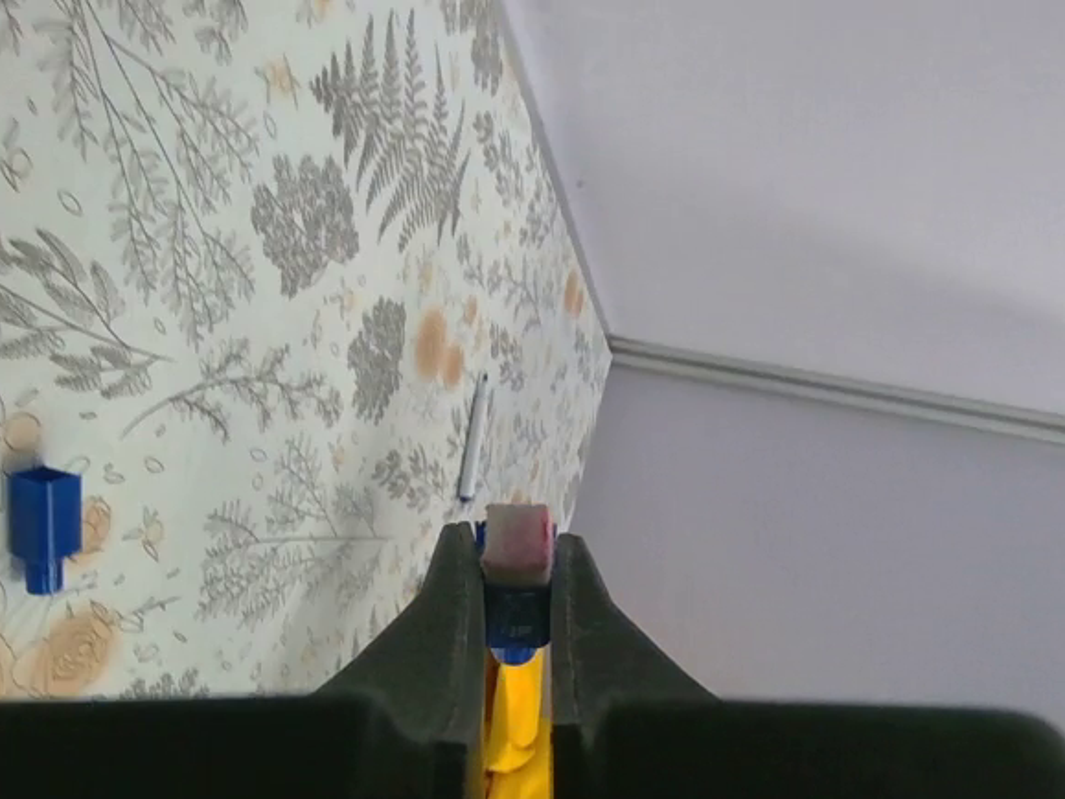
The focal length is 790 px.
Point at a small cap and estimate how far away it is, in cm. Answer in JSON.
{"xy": [45, 516], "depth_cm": 20.3}
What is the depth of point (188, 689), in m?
0.29
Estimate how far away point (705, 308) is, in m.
0.85
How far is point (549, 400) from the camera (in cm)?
71.6
